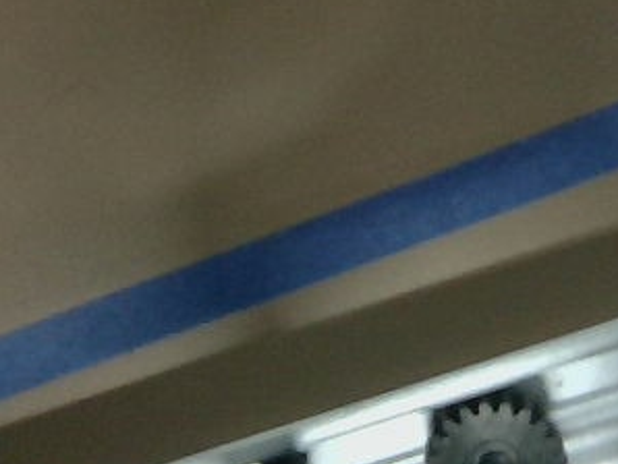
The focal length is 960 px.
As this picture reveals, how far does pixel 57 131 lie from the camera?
153mm

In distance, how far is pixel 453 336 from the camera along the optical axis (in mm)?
155

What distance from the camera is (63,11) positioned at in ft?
0.487

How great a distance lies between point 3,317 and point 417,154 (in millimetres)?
71

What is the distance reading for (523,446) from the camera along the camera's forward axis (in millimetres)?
142

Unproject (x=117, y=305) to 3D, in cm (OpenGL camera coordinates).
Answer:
(-3.0, -1.2, -15.9)

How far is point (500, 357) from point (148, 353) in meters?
0.057

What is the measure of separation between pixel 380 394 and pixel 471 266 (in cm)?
2.5

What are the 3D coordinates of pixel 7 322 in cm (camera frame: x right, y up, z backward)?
(-4.8, -1.4, -16.1)

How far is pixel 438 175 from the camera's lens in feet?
0.489

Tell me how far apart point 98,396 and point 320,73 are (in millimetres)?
64

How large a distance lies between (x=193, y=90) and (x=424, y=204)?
4.0 centimetres

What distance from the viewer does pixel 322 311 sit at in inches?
6.14

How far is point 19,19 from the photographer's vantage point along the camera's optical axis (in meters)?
0.149

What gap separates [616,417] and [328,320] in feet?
0.155

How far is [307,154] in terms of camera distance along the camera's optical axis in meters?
0.150

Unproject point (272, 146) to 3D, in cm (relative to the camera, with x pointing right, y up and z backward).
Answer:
(-0.6, 1.3, -15.0)

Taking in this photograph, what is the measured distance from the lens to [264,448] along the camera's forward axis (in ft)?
0.516
